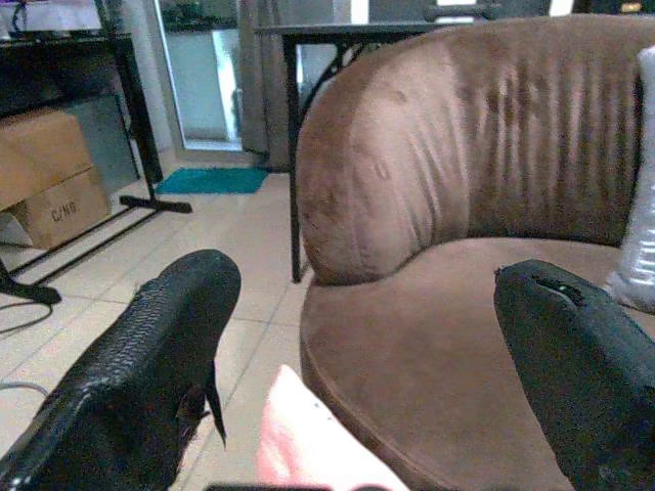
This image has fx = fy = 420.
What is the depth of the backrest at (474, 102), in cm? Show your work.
Real size ≈ 37.5 cm
Opposite edges: (464, 27), (494, 235)
Apparent size = √((494 - 464)² + (235 - 27)²) = 210 px
Distance from the camera = focal length × real size / apparent size = 420 × 37.5 / 210 = 75.0 cm
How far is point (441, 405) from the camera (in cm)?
43.1
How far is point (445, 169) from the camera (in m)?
0.70
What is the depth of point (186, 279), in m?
0.08
